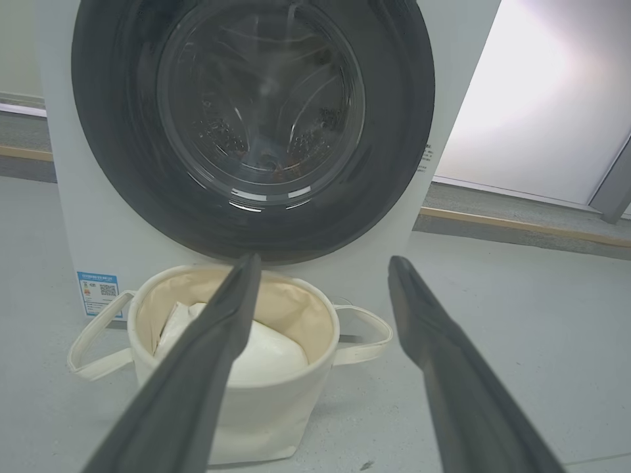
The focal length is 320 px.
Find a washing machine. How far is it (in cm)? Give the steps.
Location: (251, 113)
Edges: (54, 157), (438, 157)
Size in pixels = 438 - 54 = 384 px
Actual size: about 58.3 cm
Depth = focal length * actual size / size in pixels = 320 * 58.3 / 384 = 48.6 cm
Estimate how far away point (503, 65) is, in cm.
144.3
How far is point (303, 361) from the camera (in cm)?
56.7
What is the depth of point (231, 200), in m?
0.54
